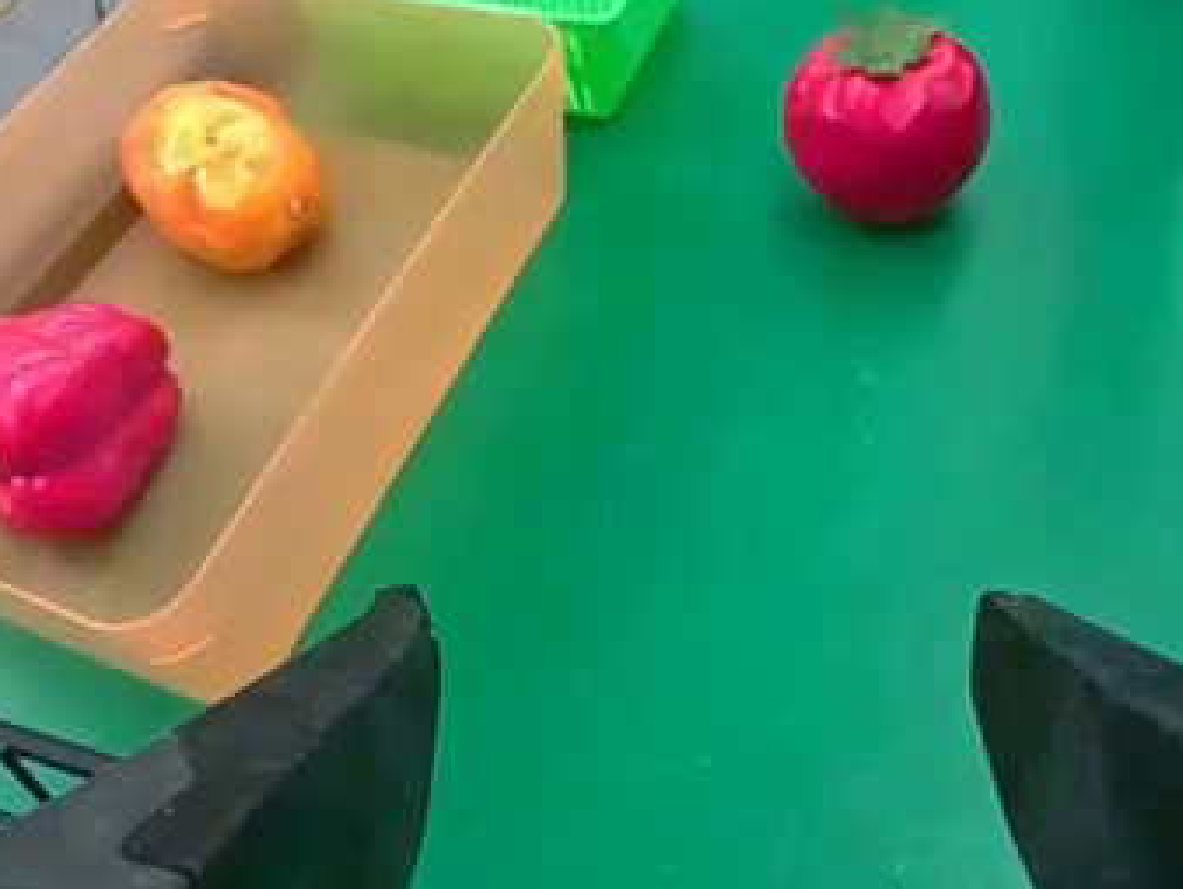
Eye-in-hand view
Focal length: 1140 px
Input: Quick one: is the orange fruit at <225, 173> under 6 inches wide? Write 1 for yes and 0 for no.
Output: 1
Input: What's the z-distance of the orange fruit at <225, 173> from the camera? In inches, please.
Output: 15.6 inches.
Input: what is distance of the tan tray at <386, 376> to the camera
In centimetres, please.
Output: 34.0 centimetres.
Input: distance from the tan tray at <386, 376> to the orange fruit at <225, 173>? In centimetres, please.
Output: 11.4 centimetres.
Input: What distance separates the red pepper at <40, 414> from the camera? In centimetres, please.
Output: 33.1 centimetres.
